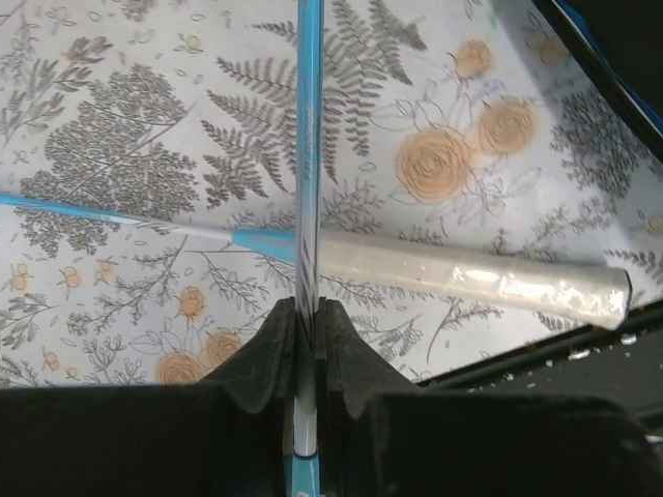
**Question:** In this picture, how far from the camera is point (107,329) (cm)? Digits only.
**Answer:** 30.7

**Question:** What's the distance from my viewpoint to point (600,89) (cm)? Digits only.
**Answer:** 18.2

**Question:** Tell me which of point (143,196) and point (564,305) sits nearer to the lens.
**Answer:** point (564,305)

